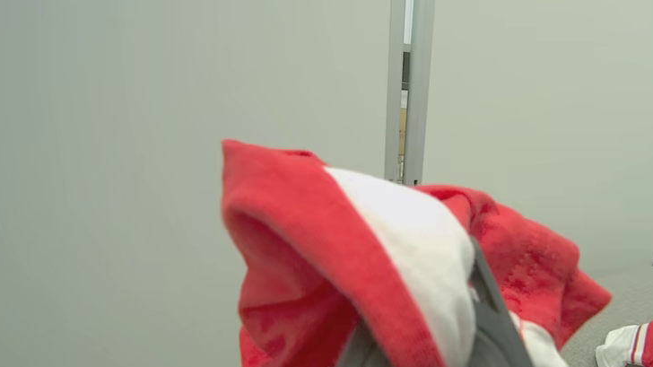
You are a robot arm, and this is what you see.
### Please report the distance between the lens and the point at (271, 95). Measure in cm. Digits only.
74.2

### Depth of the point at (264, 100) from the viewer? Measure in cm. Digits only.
74.0

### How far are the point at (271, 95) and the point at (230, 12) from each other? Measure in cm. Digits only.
12.8

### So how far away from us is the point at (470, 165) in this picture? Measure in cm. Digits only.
89.7

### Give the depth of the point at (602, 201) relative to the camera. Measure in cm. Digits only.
106.2

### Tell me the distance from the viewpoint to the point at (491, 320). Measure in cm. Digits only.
6.6

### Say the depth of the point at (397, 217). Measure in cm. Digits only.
7.1

